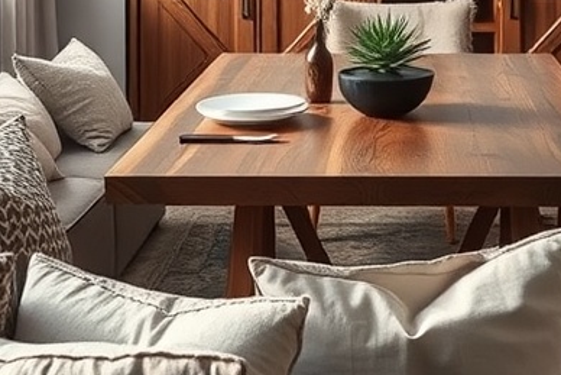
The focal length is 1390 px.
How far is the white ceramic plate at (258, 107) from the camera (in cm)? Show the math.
Endpoints: (195, 108), (307, 108)
Actual size ≈ 26.2 cm
Size in pixels = 307 − 195 = 112 px
Distance = focal length × actual size ÷ size in pixels = 1390 × 26.2 ÷ 112 = 325.2 cm
